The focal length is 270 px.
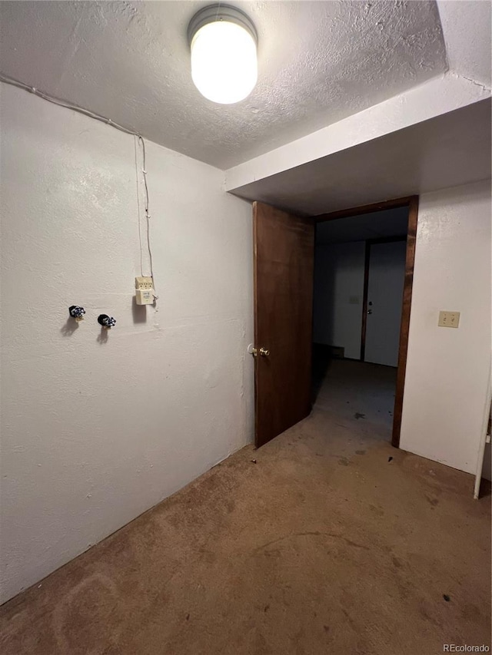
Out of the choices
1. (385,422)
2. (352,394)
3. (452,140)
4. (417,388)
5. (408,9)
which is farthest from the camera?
(352,394)

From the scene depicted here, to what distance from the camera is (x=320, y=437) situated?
2.30m

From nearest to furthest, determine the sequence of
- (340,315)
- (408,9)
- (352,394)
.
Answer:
(408,9)
(352,394)
(340,315)

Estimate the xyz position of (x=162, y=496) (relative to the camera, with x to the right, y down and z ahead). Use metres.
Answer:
(-0.52, 1.04, 1.64)

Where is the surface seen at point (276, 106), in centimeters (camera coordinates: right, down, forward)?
(13, -96, 114)

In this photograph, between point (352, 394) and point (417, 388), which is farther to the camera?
point (352, 394)

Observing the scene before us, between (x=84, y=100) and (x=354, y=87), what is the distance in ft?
3.62

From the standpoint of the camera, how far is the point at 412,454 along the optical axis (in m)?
2.06

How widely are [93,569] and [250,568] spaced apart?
74 cm

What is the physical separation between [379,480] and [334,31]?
2269 millimetres

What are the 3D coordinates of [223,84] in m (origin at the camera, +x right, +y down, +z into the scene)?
(-0.07, -0.80, 0.87)

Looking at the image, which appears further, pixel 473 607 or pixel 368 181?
pixel 368 181

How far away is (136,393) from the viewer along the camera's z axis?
4.74ft

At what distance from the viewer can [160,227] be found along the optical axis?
1.47m

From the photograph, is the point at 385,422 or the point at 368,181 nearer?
the point at 368,181

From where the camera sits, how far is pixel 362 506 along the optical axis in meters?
1.59

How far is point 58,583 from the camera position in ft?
3.91

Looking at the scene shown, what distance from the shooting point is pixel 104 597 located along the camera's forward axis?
1.13m

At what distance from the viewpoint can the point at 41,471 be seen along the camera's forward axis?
117cm

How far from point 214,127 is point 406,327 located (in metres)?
1.84

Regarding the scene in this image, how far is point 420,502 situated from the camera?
1.61 m

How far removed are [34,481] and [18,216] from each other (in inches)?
43.6

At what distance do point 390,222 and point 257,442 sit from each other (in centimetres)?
293
